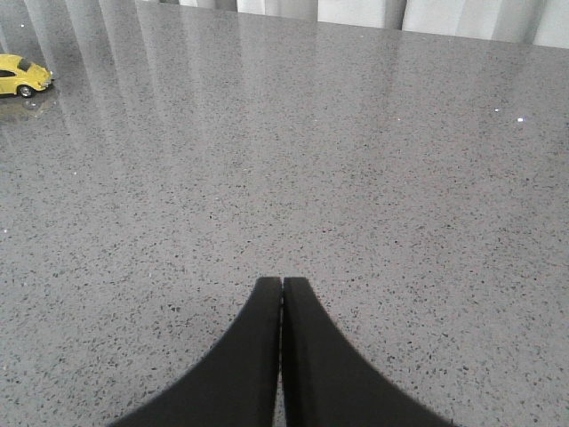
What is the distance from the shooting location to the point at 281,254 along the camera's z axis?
0.353 meters

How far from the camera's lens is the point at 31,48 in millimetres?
634

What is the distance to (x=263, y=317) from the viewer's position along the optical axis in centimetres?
9.0

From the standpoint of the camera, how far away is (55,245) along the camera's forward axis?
1.178 ft

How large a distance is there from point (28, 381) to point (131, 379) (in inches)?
2.54

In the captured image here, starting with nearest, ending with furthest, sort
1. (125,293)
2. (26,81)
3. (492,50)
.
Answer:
(125,293) < (26,81) < (492,50)

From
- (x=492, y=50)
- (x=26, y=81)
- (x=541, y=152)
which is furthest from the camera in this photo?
(x=492, y=50)

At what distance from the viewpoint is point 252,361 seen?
7.4cm

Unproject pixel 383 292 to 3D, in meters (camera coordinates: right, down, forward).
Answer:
(0.076, 0.066, 0.325)

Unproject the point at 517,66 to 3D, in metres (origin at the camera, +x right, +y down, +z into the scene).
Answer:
(0.314, -0.182, 0.587)

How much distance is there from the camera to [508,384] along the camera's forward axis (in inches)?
10.83

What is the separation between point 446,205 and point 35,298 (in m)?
0.342

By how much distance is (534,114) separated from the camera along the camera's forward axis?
50.2 cm

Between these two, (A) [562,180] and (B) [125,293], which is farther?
(A) [562,180]

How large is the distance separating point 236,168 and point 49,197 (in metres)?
0.172

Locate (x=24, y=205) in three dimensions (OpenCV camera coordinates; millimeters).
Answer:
(-230, 2, 394)

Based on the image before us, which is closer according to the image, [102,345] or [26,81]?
[102,345]

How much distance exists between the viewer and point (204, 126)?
487mm

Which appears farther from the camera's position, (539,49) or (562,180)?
(539,49)

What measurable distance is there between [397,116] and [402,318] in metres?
0.268

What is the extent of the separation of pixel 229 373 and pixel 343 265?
0.919 feet

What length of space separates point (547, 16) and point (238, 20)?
0.452 m

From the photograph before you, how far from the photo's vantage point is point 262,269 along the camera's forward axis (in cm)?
34.1
